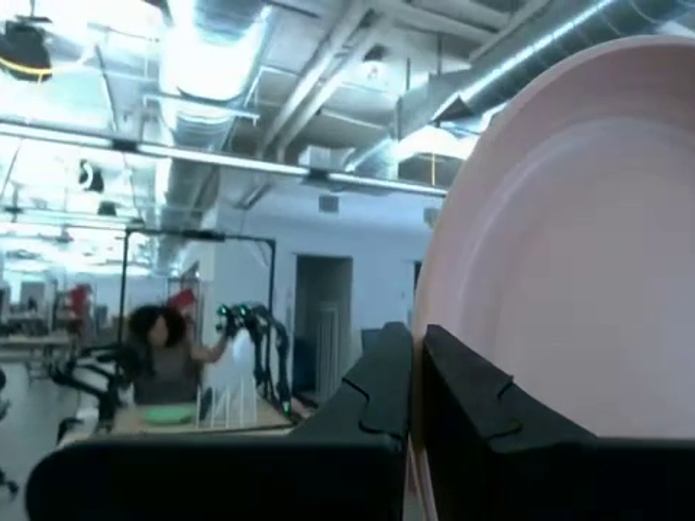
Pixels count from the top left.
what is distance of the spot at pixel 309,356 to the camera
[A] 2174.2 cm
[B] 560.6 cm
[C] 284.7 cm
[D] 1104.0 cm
[B]
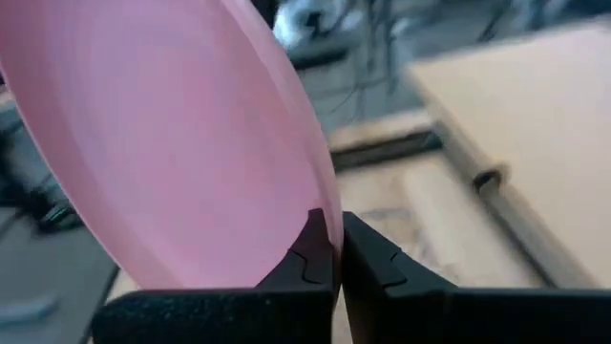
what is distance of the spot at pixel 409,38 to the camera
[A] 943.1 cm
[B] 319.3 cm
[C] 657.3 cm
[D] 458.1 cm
[B]
